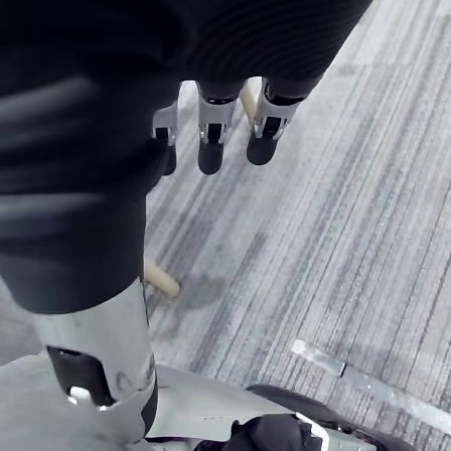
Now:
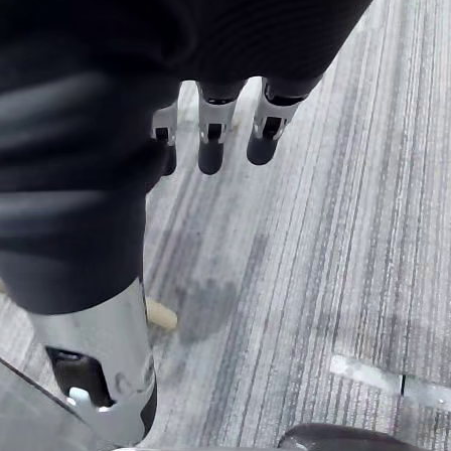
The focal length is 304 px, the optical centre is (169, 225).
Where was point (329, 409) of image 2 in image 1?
[284, 377]
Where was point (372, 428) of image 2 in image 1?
[313, 396]
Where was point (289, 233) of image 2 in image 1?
[285, 236]
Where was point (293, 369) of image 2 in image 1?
[263, 344]
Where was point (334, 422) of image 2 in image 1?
[285, 387]
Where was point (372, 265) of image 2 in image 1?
[344, 276]
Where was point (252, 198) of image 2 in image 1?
[260, 201]
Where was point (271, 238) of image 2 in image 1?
[269, 237]
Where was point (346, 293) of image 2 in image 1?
[318, 294]
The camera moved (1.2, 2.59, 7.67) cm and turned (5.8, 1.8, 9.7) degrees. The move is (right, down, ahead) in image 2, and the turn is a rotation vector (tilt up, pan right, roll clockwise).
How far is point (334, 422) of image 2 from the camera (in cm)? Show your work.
Same point in image 1: (285, 387)
Lens distortion: small
Without the rotation = (285, 387) rotated by (-5.8, -1.8, -9.7) degrees = (310, 404)
Shift in x = 310 - 334 = -24 px
Pixels from centre = 310 - 169 = 141 px
Depth = (focal length * move right - pixels from centre * move ahead) / shift = (304 * 1.2 - 141 * 7.67) / (-24) = (364.8 - 1081.47) / (-24) = -716.67 / (-24) = 29.9 cm
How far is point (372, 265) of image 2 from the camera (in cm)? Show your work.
Same point in image 1: (344, 276)
Lens distortion: small
Without the rotation = (344, 276) rotated by (-5.8, -1.8, -9.7) degrees = (343, 277)
Shift in x = 343 - 372 = -29 px
Pixels from centre = 343 - 169 = 174 px
Depth = (focal length * move right - pixels from centre * move ahead) / shift = (304 * 1.2 - 174 * 7.67) / (-29) = (364.8 - 1334.58) / (-29) = -969.78 / (-29) = 33.4 cm
